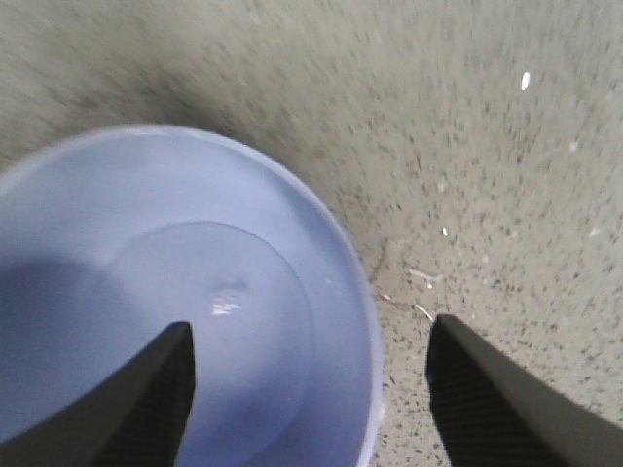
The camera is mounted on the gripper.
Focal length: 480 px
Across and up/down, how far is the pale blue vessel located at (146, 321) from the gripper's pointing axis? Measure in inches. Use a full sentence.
In the end effector's frame, pointing the fingers straight at the pale blue vessel located at (146, 321) calls for a shift of 2.9 in left and 1.7 in down.

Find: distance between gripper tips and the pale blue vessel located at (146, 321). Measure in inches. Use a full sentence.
The straight-line distance between the gripper tips and the pale blue vessel located at (146, 321) is 4.6 in.

